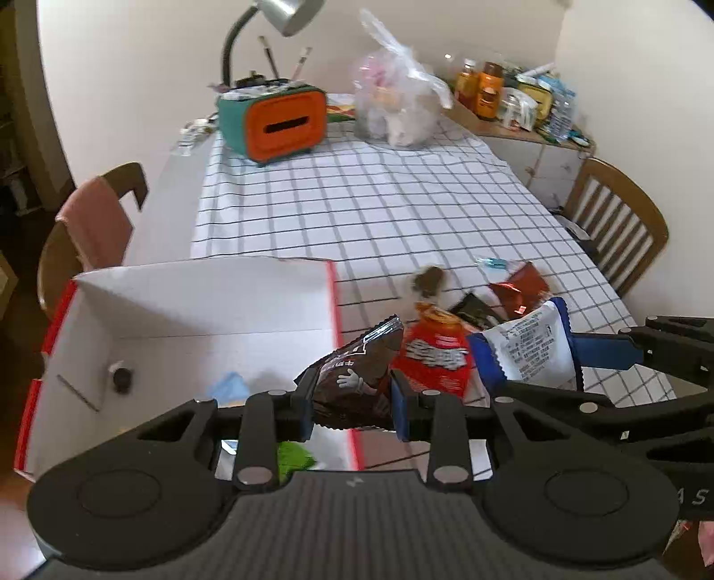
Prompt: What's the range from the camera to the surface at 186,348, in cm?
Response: 33.3cm.

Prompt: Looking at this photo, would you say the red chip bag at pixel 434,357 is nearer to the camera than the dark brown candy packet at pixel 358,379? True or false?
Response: False.

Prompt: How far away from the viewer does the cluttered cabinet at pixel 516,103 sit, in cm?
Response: 77.5cm.

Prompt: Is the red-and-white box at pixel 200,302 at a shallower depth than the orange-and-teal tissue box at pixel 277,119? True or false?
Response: True.

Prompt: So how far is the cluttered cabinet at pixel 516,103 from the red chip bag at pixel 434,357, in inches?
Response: 34.4in.

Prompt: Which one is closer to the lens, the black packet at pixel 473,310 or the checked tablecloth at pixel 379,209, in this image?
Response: The black packet.

